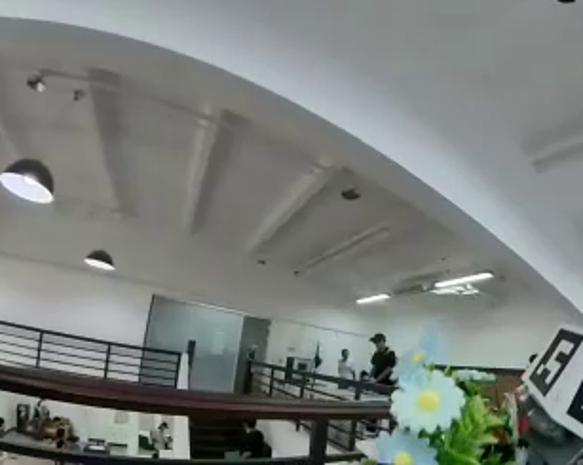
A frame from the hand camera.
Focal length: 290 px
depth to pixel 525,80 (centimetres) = 195
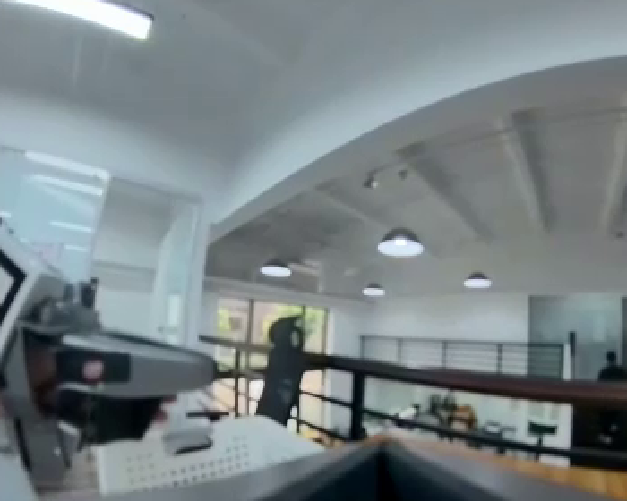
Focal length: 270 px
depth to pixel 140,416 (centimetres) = 17
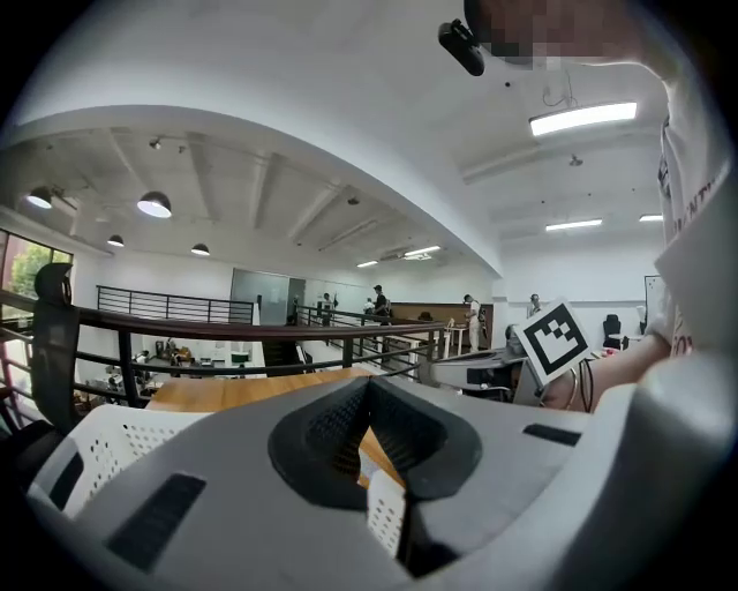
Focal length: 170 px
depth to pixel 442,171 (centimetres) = 209
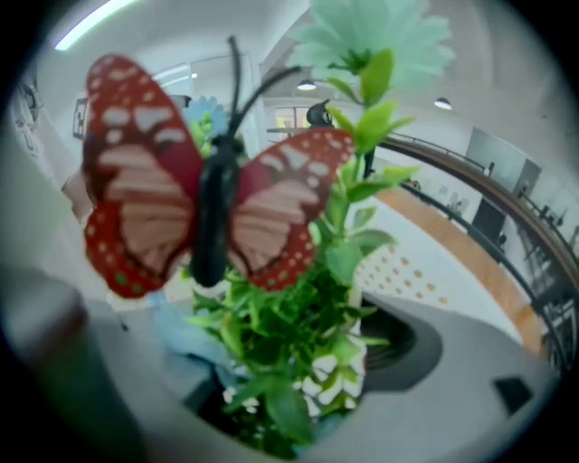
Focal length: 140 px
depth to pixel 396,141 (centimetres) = 58
